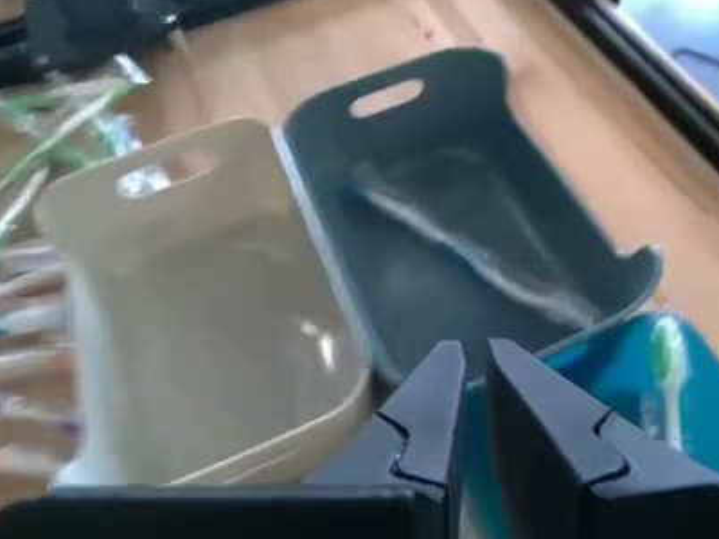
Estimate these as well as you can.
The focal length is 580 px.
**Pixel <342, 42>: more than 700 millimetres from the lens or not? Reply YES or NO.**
NO

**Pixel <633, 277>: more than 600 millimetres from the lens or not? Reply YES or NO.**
NO

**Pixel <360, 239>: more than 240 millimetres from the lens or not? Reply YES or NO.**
YES

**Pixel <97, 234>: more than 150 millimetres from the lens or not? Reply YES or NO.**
YES

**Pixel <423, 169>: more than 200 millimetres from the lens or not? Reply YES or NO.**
YES

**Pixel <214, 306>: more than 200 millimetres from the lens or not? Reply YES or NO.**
YES

